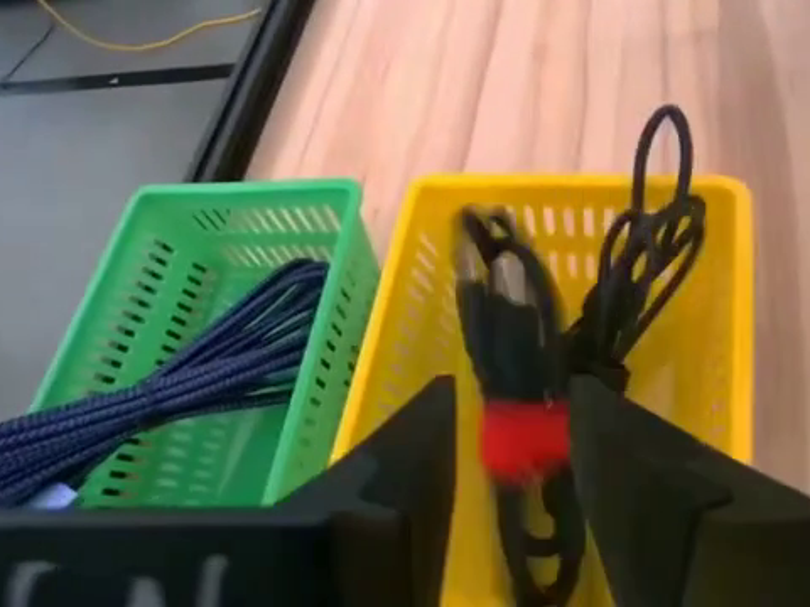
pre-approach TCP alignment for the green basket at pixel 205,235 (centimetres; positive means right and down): [-13.3, -0.1]
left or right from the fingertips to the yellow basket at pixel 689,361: right
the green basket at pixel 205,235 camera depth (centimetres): 25.4
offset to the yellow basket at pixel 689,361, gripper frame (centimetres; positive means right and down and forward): [6.9, 2.9, 8.1]
